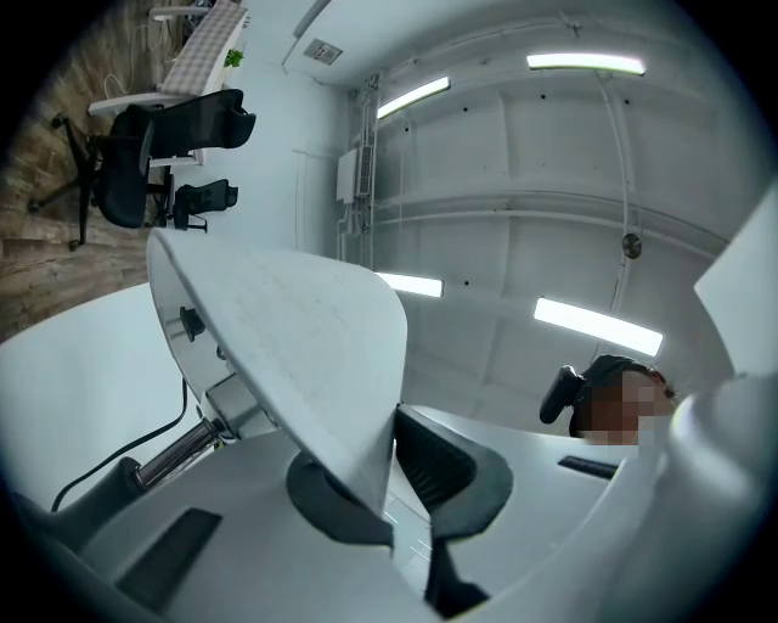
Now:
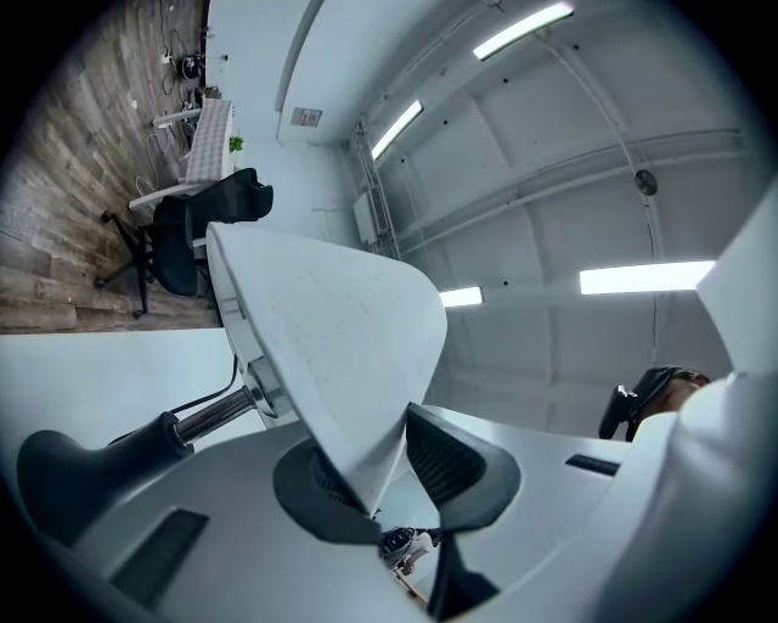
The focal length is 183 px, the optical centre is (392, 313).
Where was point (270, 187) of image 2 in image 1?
[253, 116]
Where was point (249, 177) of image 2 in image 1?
[233, 99]
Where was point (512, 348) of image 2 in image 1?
[455, 343]
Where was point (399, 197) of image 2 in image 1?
[390, 165]
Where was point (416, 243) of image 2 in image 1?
[392, 218]
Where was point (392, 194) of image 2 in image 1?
[383, 159]
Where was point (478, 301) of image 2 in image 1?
[437, 294]
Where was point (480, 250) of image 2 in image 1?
[453, 244]
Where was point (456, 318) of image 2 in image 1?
[411, 304]
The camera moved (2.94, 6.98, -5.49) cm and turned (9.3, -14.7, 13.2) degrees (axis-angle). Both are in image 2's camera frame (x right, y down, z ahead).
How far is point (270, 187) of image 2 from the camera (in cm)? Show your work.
Match in image 1: (253, 116)
Lens distortion: too large to triangulate
Depth ≈ 94.9 cm
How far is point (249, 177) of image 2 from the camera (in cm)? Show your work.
Match in image 1: (233, 99)
Lens distortion: too large to triangulate
Depth ≈ 81.7 cm
